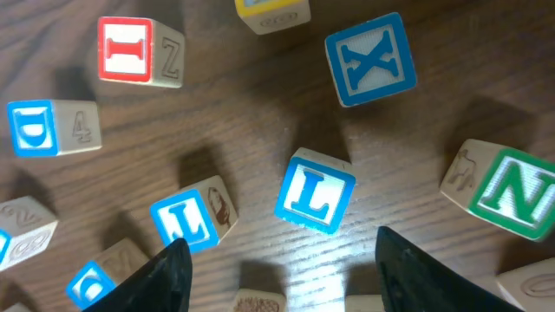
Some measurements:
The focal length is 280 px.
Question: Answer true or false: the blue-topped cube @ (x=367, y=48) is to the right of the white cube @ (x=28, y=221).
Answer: true

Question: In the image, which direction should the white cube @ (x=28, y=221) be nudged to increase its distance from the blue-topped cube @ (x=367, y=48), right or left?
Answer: left

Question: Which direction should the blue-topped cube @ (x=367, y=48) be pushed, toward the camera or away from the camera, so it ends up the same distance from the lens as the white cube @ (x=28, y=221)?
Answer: away from the camera

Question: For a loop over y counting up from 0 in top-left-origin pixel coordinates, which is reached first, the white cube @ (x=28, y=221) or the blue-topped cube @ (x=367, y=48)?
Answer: the blue-topped cube

